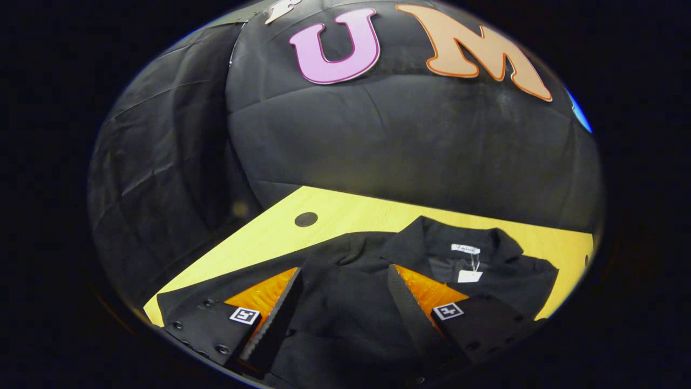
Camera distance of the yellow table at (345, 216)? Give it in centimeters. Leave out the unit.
38.2
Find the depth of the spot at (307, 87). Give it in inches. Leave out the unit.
14.6
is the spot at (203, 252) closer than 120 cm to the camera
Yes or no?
Yes.
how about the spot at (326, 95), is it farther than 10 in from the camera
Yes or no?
Yes.
